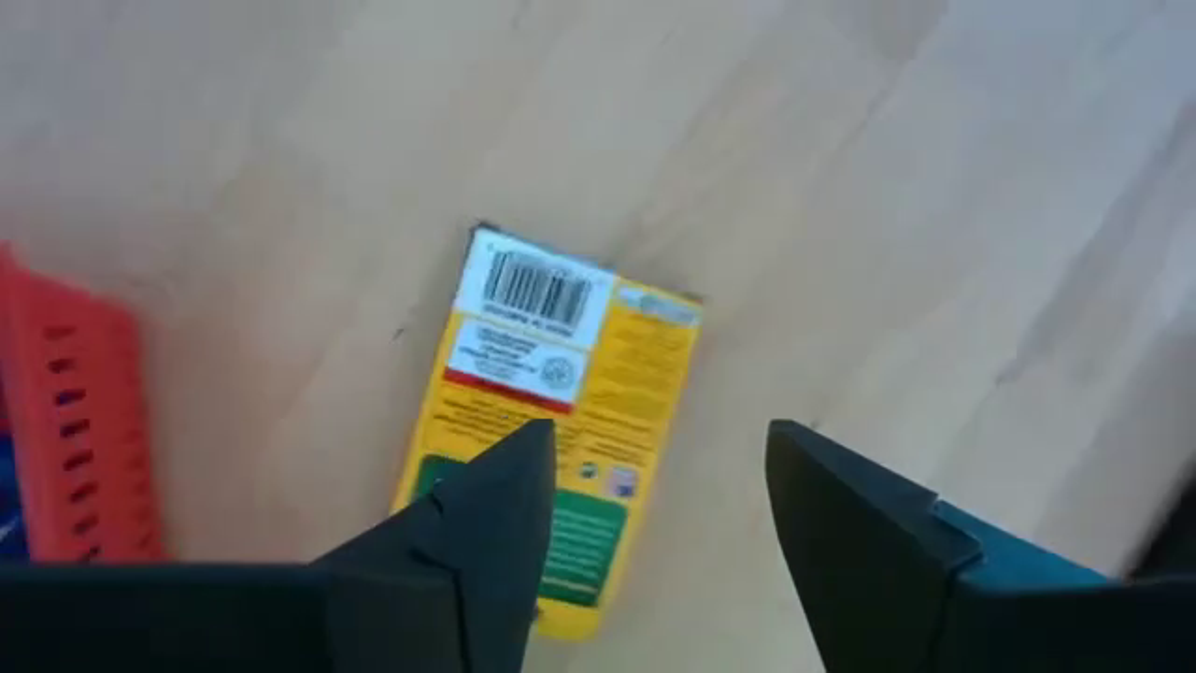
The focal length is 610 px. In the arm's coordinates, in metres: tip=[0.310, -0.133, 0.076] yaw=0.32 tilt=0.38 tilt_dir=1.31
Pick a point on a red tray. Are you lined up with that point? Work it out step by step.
Red tray: at (68, 333)
Spot straight below the gripper: (588, 398)
Gap right in the image ≈ -0.121 m
Gap up in the image ≈ 0.021 m
Image right, in the arm's axes = (cos(yaw), sin(yaw)) = (cos(0.32), sin(0.32)) = (0.949, 0.315)
Image up, in the arm's axes = (-sin(yaw), cos(yaw)) = (-0.315, 0.949)
Move = gap right × image right + gap up × image up = -0.121 × (0.949, 0.315) + 0.021 × (-0.315, 0.949) = (-0.121, -0.018) m
Target = tip + move = (0.310, -0.133) + (-0.121, -0.018) = (0.189, -0.151) m
Distance to move = √((-0.121)² + (-0.018)²) = 0.122 m
Lined up (within 0.02 m)? 0.122 ≥ 0.02, so no
